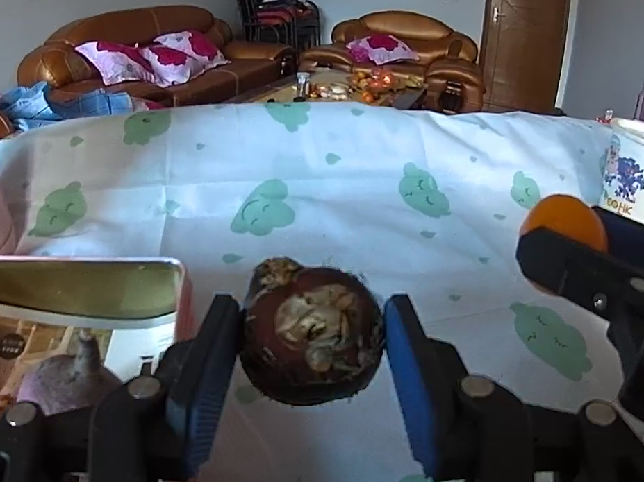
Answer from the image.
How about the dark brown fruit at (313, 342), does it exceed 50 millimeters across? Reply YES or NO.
NO
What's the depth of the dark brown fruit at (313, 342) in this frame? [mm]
103
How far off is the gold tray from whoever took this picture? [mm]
208
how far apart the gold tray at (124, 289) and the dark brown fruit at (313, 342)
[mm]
147
